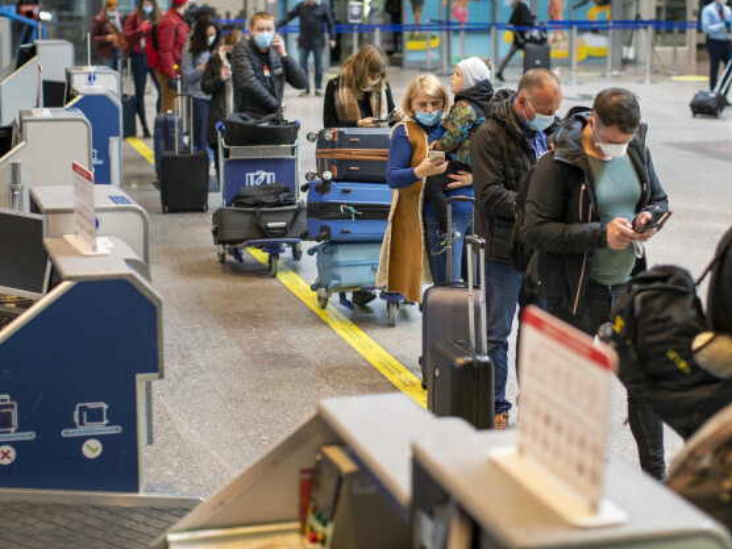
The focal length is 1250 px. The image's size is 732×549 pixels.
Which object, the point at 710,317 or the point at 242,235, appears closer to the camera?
the point at 710,317

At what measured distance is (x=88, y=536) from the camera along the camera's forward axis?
167 inches

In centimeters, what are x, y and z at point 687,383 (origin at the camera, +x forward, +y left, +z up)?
(391, -100, -34)

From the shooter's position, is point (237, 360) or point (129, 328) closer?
point (129, 328)

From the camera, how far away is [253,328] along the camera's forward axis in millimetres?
8126

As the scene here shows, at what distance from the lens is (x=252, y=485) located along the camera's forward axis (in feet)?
10.2

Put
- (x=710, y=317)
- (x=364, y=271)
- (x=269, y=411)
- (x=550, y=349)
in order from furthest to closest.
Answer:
1. (x=364, y=271)
2. (x=269, y=411)
3. (x=710, y=317)
4. (x=550, y=349)

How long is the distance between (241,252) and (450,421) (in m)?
7.68

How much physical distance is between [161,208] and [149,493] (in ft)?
23.9

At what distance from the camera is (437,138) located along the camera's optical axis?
6.92 meters

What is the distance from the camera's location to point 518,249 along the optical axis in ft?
18.0

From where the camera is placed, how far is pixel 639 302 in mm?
3937

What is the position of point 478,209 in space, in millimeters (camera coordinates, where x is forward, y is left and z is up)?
(5979, -537, 308)

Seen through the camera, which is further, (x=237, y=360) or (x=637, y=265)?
(x=237, y=360)

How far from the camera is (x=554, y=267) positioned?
508 centimetres

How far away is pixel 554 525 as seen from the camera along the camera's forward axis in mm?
2139

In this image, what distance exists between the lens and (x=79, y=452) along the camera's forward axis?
15.1ft

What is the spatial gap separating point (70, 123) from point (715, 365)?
4512mm

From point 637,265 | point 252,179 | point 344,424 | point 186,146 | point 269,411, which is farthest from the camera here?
point 186,146

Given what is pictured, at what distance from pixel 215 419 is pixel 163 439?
363 millimetres

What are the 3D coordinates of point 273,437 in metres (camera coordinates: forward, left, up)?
(6.13, 0.46, -0.80)

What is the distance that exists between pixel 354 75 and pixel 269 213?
4.31 feet

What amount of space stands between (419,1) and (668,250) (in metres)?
19.0
